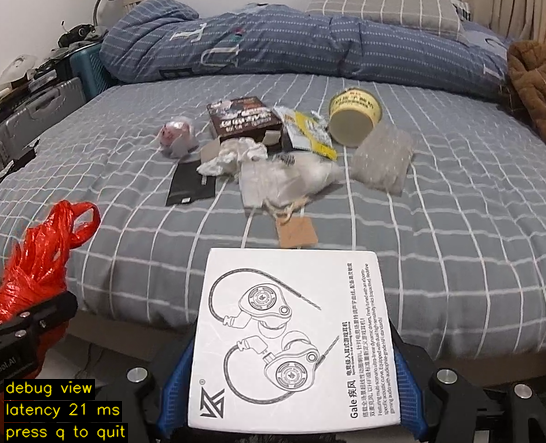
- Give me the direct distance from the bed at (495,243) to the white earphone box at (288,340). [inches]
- 11.3 inches.
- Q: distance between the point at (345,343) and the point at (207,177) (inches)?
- 12.0 inches.
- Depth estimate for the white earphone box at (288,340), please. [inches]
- 3.4 inches.
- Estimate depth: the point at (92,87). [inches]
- 38.6 inches.
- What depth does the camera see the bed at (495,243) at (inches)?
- 9.6 inches.
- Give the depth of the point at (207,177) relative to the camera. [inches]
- 14.0 inches.
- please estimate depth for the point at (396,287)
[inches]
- 8.8 inches.
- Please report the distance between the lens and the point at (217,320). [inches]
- 3.6 inches.
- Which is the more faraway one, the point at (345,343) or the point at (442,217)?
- The point at (442,217).
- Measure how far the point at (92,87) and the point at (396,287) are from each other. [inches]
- 53.7 inches.
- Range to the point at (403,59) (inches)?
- 28.7 inches.
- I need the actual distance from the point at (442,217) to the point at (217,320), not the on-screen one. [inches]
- 11.1 inches.
